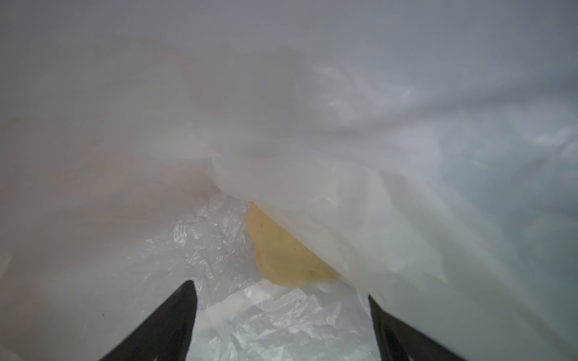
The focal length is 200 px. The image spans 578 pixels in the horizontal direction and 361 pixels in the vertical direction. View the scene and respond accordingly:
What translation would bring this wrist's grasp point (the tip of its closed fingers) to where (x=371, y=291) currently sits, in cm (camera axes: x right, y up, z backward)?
(6.2, -2.5, -4.8)

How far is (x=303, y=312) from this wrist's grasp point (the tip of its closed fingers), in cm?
7.2

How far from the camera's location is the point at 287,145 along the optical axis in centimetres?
18.4

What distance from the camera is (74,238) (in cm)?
22.1

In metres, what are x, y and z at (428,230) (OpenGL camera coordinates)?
(0.103, -0.035, -0.143)

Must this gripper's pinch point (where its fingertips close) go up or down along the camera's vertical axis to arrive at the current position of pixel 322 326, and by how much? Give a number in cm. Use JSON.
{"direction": "down", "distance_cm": 5.0}

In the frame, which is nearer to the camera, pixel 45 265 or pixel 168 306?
pixel 168 306

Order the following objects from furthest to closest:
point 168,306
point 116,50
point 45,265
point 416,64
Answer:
point 116,50 > point 45,265 > point 416,64 > point 168,306

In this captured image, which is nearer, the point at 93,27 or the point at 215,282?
the point at 215,282

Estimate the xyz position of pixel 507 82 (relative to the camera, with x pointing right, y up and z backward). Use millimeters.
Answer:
(168, 66, -151)

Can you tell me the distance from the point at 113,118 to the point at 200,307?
0.766ft

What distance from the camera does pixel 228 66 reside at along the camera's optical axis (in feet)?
0.729

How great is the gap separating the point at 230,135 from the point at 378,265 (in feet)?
0.544

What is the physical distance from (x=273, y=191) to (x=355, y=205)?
0.068 m

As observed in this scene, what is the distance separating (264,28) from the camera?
0.727 ft

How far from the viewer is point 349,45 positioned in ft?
0.627

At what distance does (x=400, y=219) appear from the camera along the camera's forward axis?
5.86 inches

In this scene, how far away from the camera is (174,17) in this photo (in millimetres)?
264

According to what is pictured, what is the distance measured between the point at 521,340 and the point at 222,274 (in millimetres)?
200

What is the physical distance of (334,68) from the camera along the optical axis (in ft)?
0.622

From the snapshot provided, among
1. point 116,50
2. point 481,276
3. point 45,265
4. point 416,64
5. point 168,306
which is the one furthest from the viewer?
point 116,50

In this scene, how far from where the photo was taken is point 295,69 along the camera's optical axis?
20.0 cm

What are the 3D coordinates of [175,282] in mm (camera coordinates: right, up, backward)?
(-97, -88, -181)

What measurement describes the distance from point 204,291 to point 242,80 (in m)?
0.192

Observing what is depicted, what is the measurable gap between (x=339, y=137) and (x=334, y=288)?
0.364ft

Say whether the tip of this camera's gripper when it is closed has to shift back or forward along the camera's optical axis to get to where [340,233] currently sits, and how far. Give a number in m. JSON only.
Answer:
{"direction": "forward", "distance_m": 0.061}

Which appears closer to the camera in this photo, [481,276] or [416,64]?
[481,276]
